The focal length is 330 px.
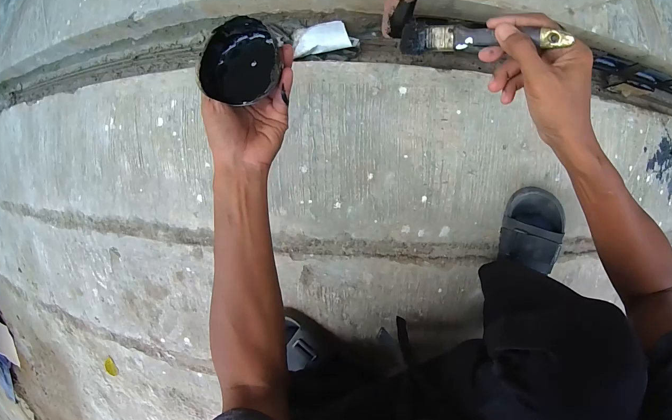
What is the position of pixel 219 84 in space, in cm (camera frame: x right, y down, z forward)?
(-13.1, -13.2, 32.0)

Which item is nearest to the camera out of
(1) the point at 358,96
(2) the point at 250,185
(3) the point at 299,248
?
(2) the point at 250,185

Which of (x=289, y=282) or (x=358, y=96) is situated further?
(x=289, y=282)

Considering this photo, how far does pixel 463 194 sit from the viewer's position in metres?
0.50

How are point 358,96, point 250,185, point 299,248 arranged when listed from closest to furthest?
point 250,185
point 358,96
point 299,248

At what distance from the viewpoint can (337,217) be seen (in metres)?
0.54

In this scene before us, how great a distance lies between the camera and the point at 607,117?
43.0 cm

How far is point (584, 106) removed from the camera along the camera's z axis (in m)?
0.19

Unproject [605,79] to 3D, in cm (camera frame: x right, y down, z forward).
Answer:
(58.5, -28.8, 48.8)

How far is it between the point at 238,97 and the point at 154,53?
0.45 metres

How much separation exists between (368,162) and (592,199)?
0.34m

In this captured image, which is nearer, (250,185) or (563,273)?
(250,185)

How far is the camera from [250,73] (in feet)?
1.00

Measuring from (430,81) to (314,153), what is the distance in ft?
0.71

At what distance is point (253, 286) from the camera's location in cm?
30.6

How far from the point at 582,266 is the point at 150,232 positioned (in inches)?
34.69

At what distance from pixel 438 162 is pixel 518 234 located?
17.5cm

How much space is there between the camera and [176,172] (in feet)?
1.76

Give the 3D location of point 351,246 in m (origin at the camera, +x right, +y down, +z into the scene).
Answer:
(0.025, 0.062, 0.549)

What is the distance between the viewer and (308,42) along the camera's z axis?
0.51 meters

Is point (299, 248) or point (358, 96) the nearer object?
point (358, 96)

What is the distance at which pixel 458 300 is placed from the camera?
556 mm

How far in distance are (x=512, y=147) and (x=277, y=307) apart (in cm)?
43.0
